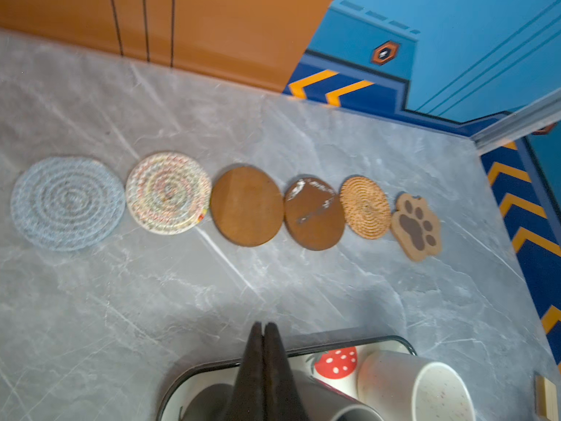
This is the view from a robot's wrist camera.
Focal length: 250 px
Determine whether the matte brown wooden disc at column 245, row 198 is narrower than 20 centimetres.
yes
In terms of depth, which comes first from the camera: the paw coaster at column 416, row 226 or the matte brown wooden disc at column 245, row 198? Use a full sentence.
Comparing the paw coaster at column 416, row 226 and the matte brown wooden disc at column 245, row 198, the smaller distance from the camera belongs to the matte brown wooden disc.
